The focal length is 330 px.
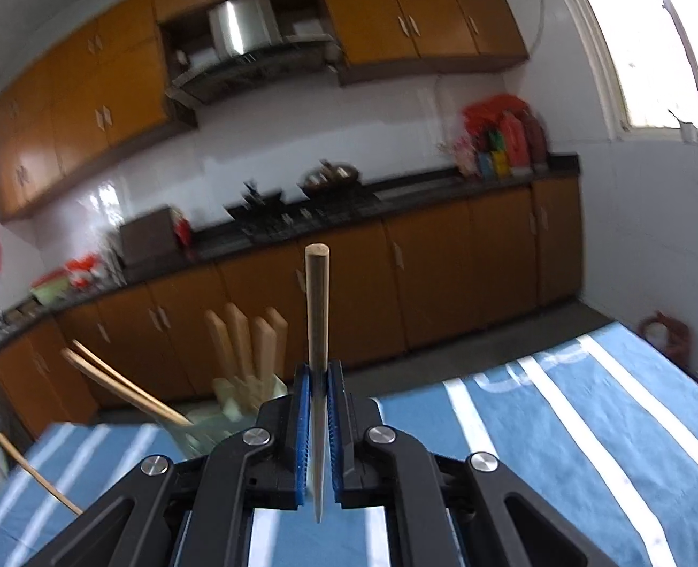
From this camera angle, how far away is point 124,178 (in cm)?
172.3

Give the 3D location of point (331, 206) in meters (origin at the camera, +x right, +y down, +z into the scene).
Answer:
(-0.082, -0.383, 1.619)

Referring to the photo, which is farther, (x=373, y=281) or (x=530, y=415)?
(x=373, y=281)

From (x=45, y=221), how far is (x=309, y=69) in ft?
7.36

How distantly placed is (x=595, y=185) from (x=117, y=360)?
2.76m

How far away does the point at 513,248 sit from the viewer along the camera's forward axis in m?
1.51

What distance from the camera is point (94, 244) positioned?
1716mm

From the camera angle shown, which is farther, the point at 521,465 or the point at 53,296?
the point at 53,296

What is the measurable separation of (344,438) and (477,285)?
1606 millimetres

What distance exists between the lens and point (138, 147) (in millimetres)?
1549

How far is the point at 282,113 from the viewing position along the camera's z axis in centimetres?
174.0

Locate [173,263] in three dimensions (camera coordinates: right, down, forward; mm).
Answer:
(-849, -98, 1446)

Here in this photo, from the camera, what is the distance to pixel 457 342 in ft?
5.48

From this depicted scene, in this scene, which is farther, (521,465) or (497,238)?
(497,238)

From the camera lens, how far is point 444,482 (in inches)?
2.70

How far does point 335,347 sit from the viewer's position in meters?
1.57

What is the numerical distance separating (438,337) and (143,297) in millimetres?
1487

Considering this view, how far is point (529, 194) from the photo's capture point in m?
1.43

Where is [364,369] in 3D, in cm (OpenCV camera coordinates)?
(8.2, 43.6, 163.7)

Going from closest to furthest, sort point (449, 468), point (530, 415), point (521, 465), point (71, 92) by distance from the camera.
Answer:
point (449, 468), point (521, 465), point (530, 415), point (71, 92)

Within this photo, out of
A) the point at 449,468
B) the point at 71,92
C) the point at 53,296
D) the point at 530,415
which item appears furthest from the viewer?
the point at 53,296

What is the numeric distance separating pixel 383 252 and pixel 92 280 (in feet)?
6.14

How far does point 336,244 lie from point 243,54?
1.02 m
